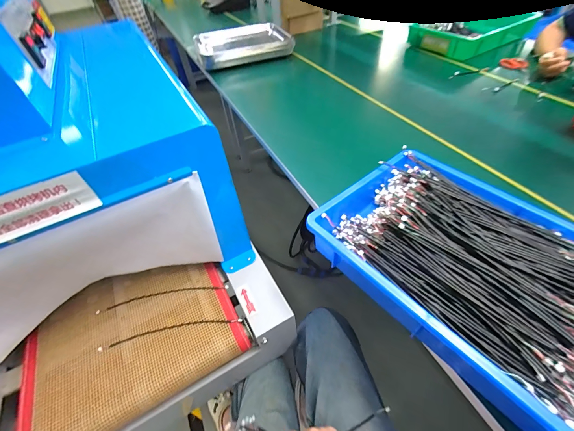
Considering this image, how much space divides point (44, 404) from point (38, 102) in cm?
51.1

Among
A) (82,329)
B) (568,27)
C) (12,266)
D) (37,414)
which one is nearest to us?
(12,266)

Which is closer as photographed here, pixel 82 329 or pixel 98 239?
pixel 98 239

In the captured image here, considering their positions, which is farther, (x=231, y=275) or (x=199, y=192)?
(x=231, y=275)

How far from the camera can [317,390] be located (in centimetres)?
52.6

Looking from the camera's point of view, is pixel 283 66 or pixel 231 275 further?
pixel 283 66

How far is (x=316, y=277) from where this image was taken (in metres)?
1.222

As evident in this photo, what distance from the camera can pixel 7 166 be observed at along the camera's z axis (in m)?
0.402

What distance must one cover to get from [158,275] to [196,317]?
0.158 meters

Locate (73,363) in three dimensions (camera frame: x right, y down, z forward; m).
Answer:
(-0.412, 0.284, 0.518)

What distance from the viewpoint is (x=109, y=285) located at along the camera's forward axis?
2.027 ft

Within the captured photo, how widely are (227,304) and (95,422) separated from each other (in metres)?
0.280

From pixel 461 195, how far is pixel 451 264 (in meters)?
0.170

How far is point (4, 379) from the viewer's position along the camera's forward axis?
1.687ft

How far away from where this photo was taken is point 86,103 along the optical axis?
65.1 cm

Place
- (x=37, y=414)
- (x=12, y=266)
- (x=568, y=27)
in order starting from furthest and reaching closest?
1. (x=568, y=27)
2. (x=37, y=414)
3. (x=12, y=266)

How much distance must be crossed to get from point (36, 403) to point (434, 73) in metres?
1.471

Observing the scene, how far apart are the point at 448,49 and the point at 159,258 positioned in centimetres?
123.7

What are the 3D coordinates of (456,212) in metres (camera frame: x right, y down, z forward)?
(0.269, -0.005, 0.428)

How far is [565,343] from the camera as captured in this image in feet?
0.961

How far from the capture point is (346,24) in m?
1.471

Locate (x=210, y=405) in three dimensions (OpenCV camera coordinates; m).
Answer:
(-0.254, 0.628, 0.888)

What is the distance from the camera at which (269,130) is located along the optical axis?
4.680 feet
